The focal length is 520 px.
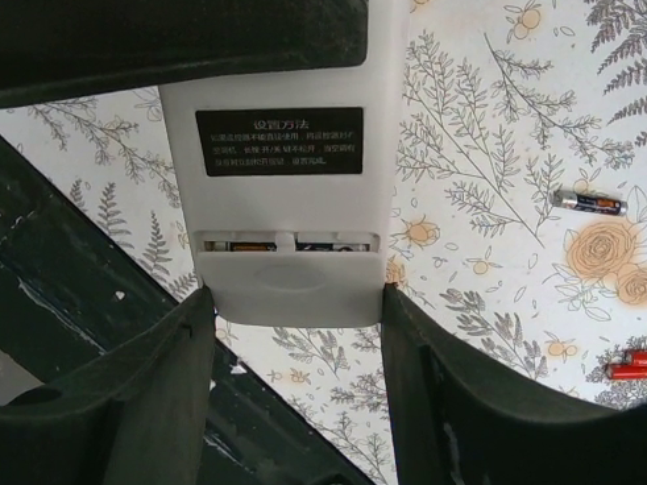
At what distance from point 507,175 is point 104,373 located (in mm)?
278

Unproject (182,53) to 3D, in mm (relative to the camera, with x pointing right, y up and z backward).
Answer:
(-26, 35, -94)

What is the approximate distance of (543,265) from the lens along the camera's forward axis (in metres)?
0.339

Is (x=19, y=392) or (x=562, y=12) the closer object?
(x=562, y=12)

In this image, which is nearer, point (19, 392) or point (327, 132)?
point (327, 132)

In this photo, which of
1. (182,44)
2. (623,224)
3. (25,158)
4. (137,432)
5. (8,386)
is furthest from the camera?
(8,386)

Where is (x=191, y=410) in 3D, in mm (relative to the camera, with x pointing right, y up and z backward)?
(-27, -35, -106)

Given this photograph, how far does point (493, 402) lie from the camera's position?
0.232ft

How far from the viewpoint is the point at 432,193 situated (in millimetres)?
316

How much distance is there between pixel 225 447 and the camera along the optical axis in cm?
39.6

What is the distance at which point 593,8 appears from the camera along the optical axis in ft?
0.905

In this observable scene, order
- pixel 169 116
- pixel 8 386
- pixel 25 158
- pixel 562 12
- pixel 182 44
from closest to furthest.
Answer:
pixel 182 44 < pixel 169 116 < pixel 562 12 < pixel 25 158 < pixel 8 386

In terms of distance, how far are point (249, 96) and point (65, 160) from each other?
0.233 meters

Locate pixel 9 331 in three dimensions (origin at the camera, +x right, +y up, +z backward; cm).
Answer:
(-21.5, -6.1, -34.6)

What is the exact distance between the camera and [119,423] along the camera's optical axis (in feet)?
0.212

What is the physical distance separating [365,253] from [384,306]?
17 millimetres

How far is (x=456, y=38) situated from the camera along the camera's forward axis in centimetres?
28.0

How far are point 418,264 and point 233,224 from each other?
0.222m

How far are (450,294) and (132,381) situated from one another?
289 millimetres

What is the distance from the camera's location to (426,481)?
0.296ft

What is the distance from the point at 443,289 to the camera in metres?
0.344

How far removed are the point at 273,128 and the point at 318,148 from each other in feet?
0.036
